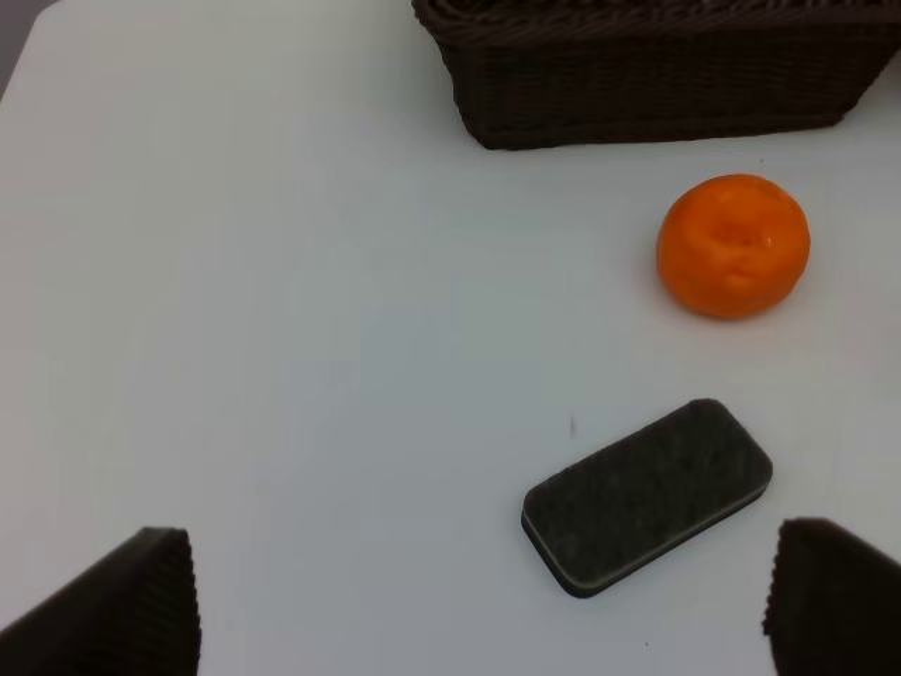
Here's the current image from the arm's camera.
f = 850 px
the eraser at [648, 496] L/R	right
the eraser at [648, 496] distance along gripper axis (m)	0.22
